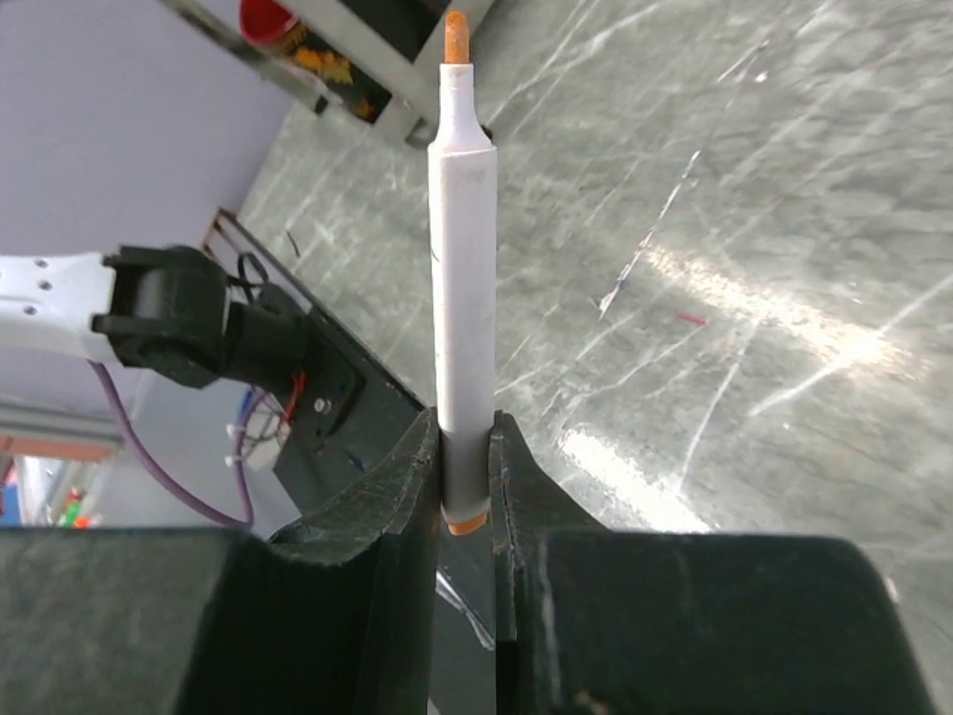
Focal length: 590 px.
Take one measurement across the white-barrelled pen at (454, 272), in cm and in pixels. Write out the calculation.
Physical span ≈ 1.2 cm
Edges: (432, 272), (495, 272)
Span in the image = 495 - 432 = 63 px
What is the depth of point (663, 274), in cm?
30.6
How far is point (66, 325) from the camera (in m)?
0.36
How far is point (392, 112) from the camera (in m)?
0.44
